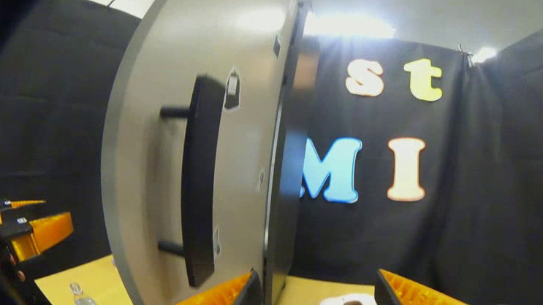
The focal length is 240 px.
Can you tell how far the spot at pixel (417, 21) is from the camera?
40.3 inches.

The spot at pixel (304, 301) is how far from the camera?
22.1 inches.

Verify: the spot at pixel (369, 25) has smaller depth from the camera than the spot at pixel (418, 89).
No.

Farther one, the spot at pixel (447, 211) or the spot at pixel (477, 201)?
The spot at pixel (447, 211).

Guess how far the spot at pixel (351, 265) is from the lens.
31.5 inches.

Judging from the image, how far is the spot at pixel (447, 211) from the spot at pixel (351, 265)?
18.9 inches.

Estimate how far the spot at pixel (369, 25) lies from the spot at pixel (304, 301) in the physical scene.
61.5 inches.

